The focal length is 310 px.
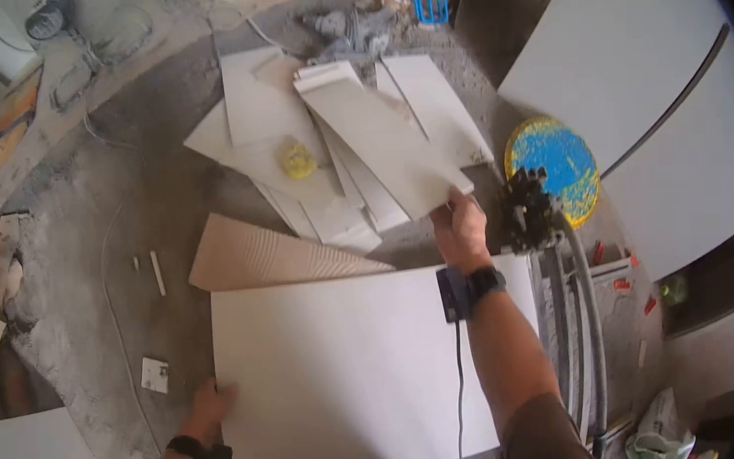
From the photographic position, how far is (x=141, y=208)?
0.577 meters

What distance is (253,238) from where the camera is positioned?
22.12 inches

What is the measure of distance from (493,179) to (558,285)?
1.001 ft

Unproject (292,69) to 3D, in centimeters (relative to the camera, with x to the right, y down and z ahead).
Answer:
(-17.4, -40.5, 67.7)

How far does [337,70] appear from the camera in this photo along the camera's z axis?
688mm

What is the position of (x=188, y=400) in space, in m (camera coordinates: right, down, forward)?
(-0.332, 0.336, 0.448)

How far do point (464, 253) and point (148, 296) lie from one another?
2.016ft

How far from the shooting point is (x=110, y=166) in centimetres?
59.6

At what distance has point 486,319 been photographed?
0.331m

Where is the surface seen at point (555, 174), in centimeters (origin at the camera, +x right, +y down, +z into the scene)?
(48.6, -13.9, 66.2)

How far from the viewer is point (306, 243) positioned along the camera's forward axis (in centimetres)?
58.4

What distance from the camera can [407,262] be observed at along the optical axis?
0.621 m

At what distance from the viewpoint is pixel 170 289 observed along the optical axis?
0.533 metres

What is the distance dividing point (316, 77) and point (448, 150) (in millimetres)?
357

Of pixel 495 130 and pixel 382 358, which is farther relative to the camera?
pixel 495 130

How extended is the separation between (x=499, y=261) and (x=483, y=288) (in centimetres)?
25.1

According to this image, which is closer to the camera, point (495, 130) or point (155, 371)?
point (155, 371)

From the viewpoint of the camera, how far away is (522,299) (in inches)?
22.35

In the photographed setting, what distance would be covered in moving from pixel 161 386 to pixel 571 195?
3.364ft

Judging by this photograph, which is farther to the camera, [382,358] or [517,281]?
[517,281]

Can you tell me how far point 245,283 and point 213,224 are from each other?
0.138m
